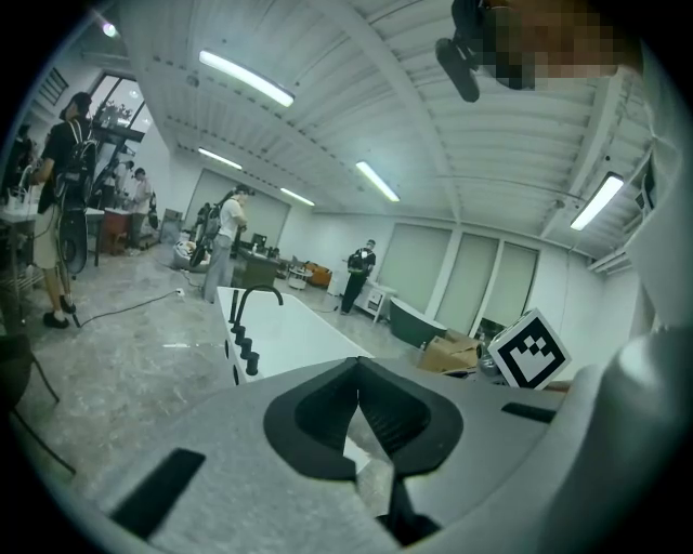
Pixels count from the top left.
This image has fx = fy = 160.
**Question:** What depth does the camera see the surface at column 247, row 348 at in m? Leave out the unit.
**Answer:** 0.57

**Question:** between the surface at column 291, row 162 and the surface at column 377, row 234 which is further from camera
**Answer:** surface at column 377, row 234

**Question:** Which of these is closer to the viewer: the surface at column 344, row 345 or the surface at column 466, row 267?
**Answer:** surface at column 344, row 345

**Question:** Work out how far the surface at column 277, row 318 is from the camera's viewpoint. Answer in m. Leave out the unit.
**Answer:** 1.48

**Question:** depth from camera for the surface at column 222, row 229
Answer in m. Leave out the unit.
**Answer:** 1.71

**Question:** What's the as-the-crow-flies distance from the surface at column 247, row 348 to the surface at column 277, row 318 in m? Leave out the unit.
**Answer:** 0.97

